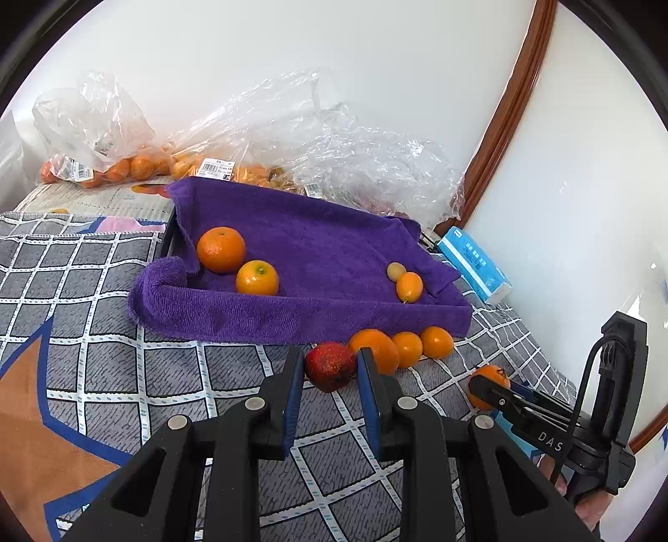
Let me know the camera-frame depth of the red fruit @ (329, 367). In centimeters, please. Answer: 10.8 centimeters
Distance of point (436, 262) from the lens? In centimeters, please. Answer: 33.5 centimeters
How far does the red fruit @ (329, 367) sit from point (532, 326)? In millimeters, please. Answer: 633 millimeters
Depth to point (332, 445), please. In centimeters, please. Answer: 13.2 centimeters
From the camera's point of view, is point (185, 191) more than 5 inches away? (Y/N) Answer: Y
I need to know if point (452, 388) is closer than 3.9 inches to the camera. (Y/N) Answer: N
